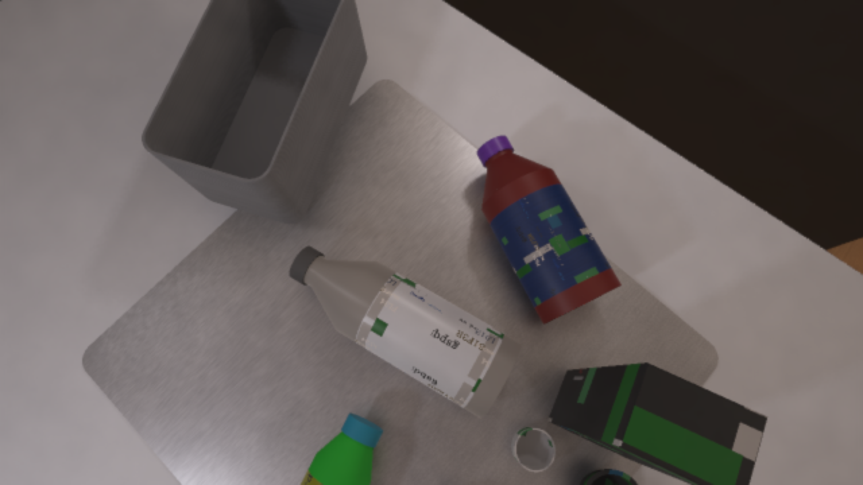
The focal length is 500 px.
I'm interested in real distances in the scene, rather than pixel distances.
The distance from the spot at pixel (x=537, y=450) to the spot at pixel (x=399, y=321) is 16 cm.
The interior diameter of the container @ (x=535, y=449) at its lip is 3 cm.
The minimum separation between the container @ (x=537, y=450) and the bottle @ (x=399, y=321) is 3 cm.
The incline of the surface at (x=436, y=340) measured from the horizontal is 2 degrees.
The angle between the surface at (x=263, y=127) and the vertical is 90 degrees.
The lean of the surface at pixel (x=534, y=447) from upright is 90 degrees.
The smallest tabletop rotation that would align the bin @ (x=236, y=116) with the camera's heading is 20 degrees.
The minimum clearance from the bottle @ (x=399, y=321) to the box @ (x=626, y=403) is 5 cm.
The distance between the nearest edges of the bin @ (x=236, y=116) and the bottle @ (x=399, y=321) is 4 cm.
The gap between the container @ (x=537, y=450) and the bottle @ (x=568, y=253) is 8 cm.
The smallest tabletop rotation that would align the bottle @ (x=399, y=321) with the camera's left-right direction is 30 degrees.
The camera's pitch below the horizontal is 74 degrees.
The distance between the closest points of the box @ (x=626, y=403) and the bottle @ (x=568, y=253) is 4 cm.
